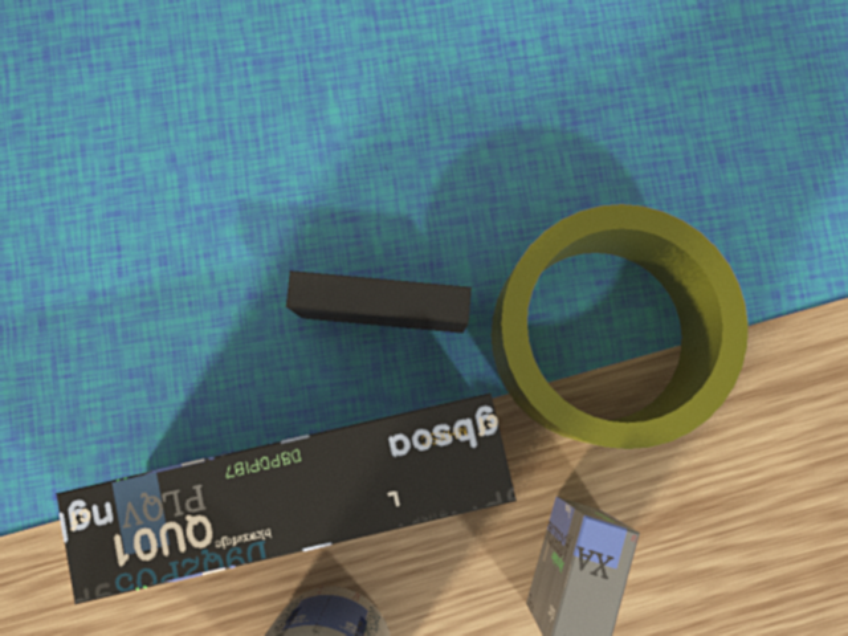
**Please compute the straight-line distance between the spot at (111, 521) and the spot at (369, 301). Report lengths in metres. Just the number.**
0.122

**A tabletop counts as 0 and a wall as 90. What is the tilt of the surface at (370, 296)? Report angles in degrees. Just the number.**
0

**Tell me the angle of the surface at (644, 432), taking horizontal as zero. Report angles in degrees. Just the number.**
0

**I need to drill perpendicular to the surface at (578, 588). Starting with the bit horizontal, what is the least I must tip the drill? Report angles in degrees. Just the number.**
90

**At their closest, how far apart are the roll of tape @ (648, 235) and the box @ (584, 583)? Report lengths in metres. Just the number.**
0.026

